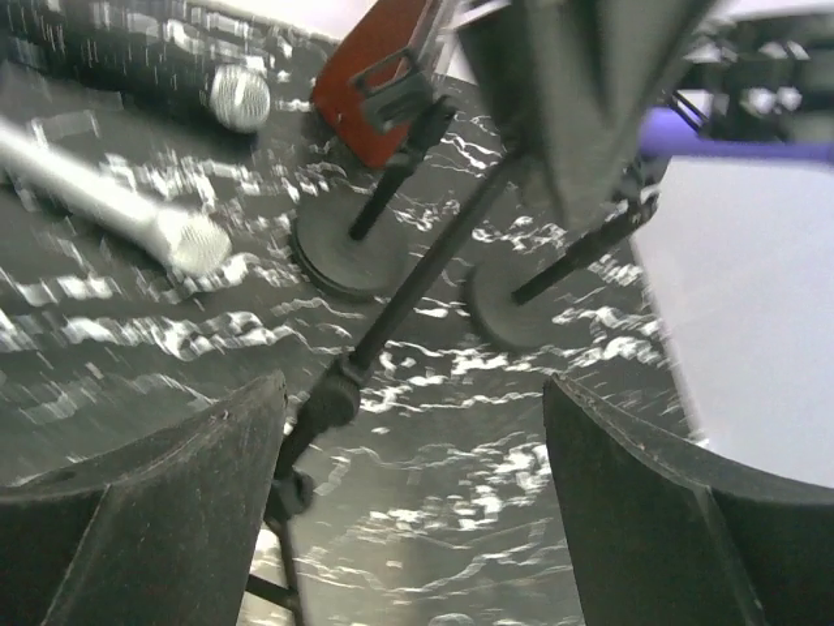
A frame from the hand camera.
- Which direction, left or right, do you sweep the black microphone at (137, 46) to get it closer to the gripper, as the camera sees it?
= right
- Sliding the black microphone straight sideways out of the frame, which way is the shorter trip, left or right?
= left
